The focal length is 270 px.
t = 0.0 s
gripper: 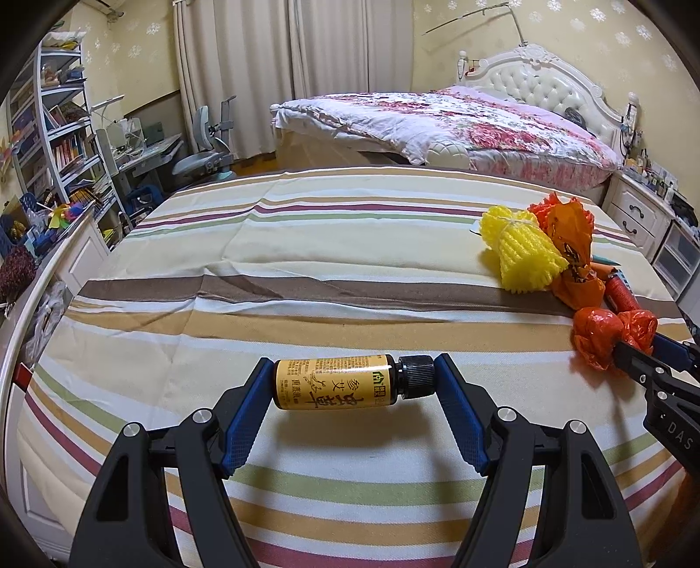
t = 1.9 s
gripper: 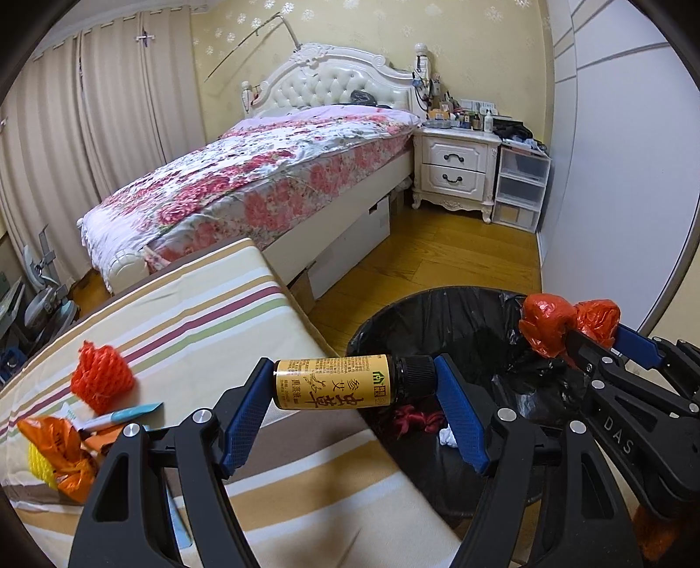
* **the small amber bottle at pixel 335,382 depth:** 4 inches
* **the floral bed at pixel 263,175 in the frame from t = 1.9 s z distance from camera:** 26 inches
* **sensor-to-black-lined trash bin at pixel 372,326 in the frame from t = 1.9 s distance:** 12 inches
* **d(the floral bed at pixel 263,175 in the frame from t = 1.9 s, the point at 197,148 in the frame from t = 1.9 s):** 104 inches
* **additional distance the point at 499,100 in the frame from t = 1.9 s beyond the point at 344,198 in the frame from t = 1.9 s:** 10 inches
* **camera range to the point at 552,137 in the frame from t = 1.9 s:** 45 inches
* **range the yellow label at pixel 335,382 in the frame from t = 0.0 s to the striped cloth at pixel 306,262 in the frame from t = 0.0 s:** 5 inches
